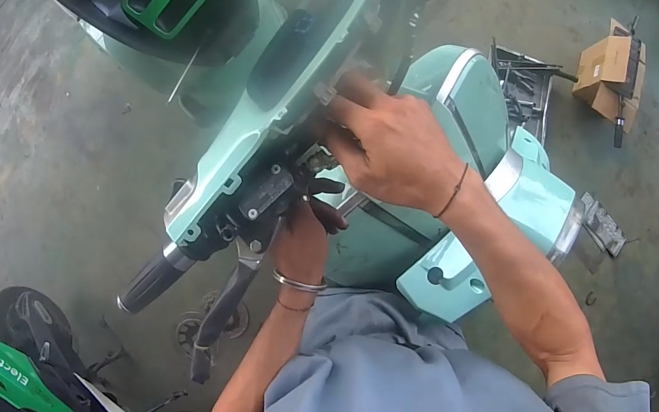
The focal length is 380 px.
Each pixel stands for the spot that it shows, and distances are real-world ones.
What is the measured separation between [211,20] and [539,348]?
75.4 centimetres

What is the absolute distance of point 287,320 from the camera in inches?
15.17

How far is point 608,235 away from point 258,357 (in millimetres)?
1640

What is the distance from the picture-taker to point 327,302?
536 millimetres

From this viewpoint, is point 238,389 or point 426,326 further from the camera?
point 426,326

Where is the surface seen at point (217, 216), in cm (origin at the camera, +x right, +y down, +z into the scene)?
(-9.7, 0.9, 31.8)

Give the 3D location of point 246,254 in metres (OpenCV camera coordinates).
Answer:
(-0.076, 0.045, 0.337)

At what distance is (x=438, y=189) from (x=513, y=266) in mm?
107

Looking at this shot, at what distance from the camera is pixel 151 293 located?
358 millimetres

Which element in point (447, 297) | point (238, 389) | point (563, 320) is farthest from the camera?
point (447, 297)

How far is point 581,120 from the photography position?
1.310 m

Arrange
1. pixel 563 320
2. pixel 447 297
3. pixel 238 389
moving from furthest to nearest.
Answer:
pixel 447 297
pixel 238 389
pixel 563 320

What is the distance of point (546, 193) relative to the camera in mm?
501

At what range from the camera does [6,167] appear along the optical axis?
1440 millimetres

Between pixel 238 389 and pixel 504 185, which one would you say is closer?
pixel 238 389

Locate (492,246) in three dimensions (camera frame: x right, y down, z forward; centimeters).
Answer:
(13.9, 3.5, 29.8)

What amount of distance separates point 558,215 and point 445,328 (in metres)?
0.242

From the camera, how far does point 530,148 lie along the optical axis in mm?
612

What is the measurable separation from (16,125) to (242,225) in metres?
1.936

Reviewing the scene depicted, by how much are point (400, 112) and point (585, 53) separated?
1.549 m

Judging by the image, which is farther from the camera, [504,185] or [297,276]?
[504,185]

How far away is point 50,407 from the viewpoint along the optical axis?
0.896 metres

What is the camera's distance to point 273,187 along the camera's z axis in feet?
1.007
